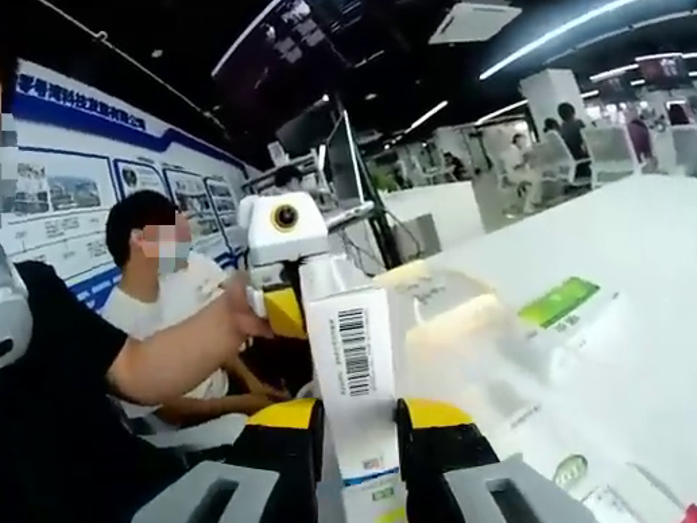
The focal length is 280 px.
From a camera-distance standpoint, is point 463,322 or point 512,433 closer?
point 512,433

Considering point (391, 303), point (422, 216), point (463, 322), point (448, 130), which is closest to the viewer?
point (463, 322)

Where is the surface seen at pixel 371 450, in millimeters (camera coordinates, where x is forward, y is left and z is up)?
(101, -9, -80)

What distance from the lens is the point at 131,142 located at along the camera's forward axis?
159.0 cm

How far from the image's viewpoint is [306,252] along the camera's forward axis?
26.9cm

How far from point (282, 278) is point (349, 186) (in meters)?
0.548

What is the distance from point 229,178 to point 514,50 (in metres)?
4.603

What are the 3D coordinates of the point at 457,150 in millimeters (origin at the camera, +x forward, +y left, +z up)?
(4348, -1833, 1906)

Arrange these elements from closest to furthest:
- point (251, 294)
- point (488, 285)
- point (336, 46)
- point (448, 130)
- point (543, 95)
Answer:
point (251, 294), point (488, 285), point (336, 46), point (543, 95), point (448, 130)

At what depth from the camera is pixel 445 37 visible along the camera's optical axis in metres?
2.422

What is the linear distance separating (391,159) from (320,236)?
15.654ft

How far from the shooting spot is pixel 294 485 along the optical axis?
2.15 inches

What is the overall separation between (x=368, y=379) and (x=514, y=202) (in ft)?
13.345

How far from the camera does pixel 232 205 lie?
3651 millimetres

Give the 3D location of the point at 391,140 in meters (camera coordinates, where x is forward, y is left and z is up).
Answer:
(4.572, -0.727, 2.079)

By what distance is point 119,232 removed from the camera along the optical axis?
495 mm

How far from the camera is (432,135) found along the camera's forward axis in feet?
14.395

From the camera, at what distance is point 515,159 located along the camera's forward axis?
3.136 meters

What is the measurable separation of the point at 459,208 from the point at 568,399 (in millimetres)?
1931

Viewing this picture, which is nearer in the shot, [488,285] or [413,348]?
[413,348]

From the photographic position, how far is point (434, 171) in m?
4.566

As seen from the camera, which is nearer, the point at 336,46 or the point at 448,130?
the point at 336,46

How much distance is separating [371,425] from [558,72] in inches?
189.42
